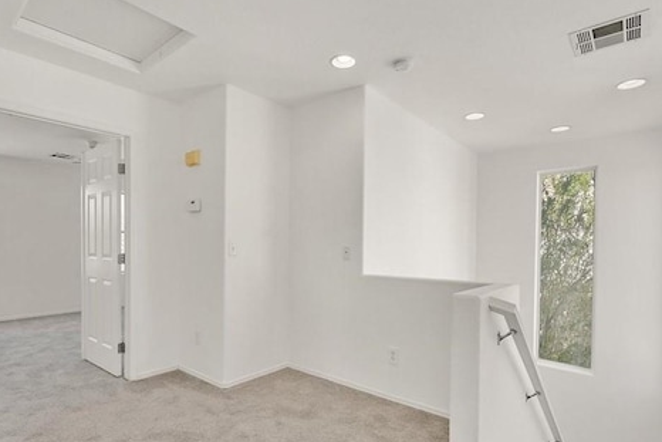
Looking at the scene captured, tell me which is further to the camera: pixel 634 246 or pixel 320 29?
pixel 634 246

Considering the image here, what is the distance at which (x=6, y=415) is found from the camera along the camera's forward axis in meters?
2.44

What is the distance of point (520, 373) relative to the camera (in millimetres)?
2637

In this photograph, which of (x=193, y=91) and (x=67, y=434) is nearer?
(x=67, y=434)

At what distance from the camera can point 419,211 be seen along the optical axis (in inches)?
167

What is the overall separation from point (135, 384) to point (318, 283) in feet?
5.60

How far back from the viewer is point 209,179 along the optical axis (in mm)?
3261

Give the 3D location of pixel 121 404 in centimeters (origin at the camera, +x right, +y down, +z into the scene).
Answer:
(-150, 131, 268)

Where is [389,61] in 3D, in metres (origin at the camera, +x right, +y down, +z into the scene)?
(0.40, -1.09, 2.87)

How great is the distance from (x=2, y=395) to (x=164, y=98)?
8.74 feet

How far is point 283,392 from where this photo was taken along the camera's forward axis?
2.97 meters

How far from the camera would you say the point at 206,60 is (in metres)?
2.78

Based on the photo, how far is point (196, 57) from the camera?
273cm

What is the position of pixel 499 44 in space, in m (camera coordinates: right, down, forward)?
(1.04, -1.09, 2.64)

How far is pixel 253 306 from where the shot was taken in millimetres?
3321

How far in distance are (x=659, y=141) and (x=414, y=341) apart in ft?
12.1

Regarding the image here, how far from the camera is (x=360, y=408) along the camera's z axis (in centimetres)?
277

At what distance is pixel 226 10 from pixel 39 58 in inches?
61.1

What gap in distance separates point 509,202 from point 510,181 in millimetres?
282

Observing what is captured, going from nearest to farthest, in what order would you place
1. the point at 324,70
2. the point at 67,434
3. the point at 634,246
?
the point at 67,434 < the point at 324,70 < the point at 634,246

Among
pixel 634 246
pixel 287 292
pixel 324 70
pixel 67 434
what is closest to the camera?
pixel 67 434

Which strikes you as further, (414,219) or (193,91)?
(414,219)

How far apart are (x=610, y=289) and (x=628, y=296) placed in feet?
0.60
